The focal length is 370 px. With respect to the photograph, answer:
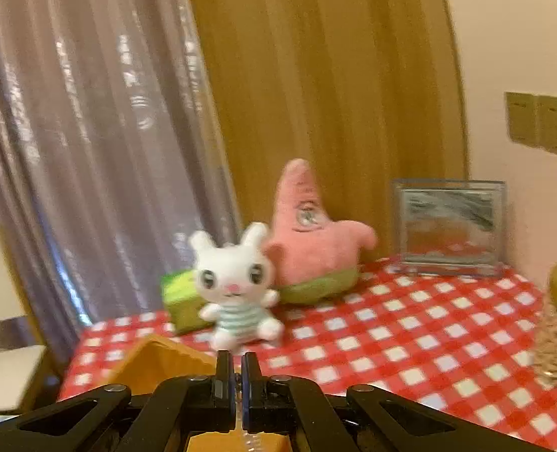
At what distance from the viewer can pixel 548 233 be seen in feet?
1.738

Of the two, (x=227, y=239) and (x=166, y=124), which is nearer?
(x=166, y=124)

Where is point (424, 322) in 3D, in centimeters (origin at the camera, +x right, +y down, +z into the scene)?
(23.5, 14.7, 55.1)

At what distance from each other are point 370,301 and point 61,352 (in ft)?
5.302

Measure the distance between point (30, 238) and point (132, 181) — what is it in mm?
518

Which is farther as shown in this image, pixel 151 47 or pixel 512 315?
pixel 151 47

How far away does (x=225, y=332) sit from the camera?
1.831ft

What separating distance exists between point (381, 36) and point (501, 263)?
1.528 ft

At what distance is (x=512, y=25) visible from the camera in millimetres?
479

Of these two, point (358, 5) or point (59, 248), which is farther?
point (59, 248)

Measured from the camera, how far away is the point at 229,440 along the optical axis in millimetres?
390

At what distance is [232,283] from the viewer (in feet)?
1.782

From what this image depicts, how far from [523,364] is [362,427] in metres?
0.491

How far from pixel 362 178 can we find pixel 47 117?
1265mm

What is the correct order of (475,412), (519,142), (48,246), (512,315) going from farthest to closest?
(48,246) > (519,142) > (512,315) > (475,412)

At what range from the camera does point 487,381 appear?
1.339 ft

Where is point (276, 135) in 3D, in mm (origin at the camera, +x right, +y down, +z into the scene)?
(-1, -160, 651)

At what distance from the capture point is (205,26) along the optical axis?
567mm

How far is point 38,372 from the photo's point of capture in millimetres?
1117

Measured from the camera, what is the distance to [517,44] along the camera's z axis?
0.485 metres

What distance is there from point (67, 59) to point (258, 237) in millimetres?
1218

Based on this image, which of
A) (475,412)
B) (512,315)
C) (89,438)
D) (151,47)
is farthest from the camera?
(151,47)

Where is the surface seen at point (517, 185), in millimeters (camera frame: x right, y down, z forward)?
(444, -87, 595)
